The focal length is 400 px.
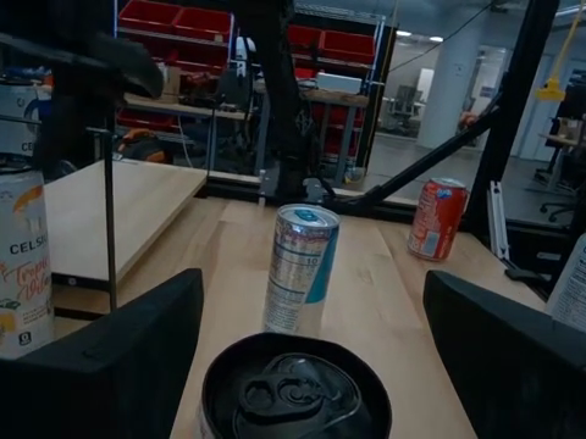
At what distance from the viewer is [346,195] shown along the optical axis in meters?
0.813

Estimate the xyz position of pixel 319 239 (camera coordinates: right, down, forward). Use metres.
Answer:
(0.020, 0.016, 0.308)

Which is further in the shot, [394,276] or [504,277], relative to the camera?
[504,277]

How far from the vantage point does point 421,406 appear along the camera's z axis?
0.325 m

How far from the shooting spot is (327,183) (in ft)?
2.591

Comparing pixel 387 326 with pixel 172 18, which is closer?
pixel 387 326

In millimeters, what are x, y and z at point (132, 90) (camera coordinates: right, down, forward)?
(-118, -94, 287)

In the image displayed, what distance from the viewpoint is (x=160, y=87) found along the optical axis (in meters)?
0.287

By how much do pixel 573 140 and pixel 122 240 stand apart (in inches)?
195.01

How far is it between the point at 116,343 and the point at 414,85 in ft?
15.588

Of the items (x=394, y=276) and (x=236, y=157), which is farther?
(x=236, y=157)

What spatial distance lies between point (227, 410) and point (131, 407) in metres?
0.050

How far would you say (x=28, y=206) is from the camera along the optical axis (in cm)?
27.3

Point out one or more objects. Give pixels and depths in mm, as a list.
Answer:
- dark can [294,393]: 113 mm

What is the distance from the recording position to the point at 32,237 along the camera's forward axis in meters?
0.279

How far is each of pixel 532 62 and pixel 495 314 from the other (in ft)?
2.460

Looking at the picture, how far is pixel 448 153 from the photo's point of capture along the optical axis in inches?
28.27

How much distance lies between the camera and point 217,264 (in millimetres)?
504
